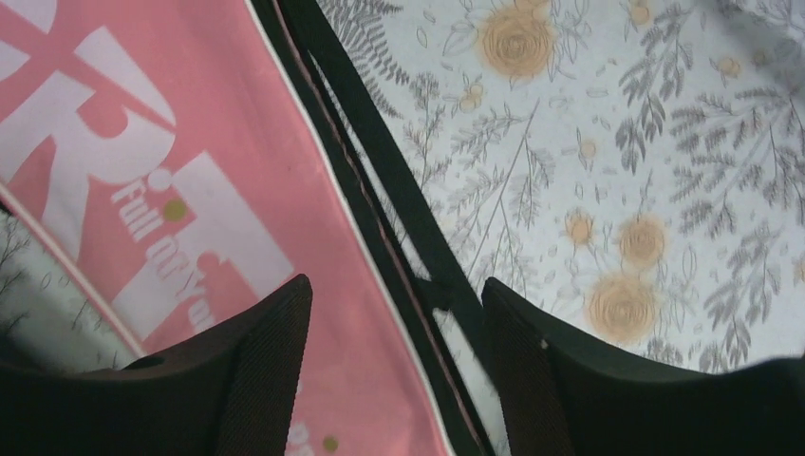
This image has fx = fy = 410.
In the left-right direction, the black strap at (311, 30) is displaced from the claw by five centimetres to the left.
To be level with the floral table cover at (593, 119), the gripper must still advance thirteen centimetres.
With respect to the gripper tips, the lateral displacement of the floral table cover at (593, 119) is twelve centimetres to the right.
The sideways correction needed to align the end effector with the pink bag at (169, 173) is thirteen centimetres to the left.
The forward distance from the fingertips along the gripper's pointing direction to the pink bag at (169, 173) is nine centimetres.
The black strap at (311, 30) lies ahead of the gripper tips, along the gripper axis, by seventeen centimetres.
